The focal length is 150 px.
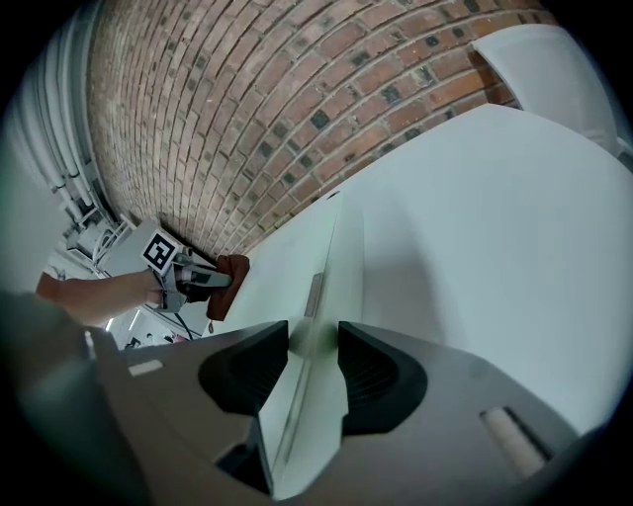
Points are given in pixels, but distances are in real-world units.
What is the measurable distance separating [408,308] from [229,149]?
2.031ft

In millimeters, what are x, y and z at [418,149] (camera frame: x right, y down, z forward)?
(208, -205, 232)

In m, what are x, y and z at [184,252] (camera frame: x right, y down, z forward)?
(-0.286, 0.003, 0.265)

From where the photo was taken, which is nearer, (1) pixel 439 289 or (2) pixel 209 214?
(1) pixel 439 289

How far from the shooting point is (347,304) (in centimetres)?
12.0

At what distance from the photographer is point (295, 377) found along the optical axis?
8.6 cm

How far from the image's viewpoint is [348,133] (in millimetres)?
327

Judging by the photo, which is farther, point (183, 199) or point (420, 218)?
point (183, 199)

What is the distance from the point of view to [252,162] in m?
0.440

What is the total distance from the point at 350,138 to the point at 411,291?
1.300ft

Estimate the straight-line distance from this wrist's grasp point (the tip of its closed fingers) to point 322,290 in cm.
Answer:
2.7

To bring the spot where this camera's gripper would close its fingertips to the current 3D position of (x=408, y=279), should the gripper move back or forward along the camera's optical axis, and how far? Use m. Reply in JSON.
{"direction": "forward", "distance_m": 0.024}

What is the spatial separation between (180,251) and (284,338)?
31.4cm

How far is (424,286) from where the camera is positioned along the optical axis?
115mm

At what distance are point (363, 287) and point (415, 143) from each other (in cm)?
33.6

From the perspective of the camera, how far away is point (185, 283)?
0.243 m

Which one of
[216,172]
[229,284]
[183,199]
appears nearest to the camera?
[229,284]

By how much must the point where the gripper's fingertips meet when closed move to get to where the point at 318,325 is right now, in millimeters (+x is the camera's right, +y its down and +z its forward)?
(9, 0, -7)

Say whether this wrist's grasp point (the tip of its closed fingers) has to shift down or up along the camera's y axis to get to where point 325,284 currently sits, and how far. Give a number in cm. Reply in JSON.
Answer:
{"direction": "up", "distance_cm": 2.8}

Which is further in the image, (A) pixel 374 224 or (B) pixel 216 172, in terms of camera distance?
(B) pixel 216 172

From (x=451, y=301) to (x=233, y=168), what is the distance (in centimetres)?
64.9

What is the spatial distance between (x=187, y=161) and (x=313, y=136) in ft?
1.799

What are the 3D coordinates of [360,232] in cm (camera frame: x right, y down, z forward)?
(6.4, -2.6, 20.8)

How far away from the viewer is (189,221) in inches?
30.88

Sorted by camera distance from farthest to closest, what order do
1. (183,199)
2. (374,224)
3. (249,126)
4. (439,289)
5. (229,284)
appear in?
(183,199) → (249,126) → (229,284) → (374,224) → (439,289)

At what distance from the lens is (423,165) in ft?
0.652

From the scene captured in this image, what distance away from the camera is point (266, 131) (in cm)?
35.6
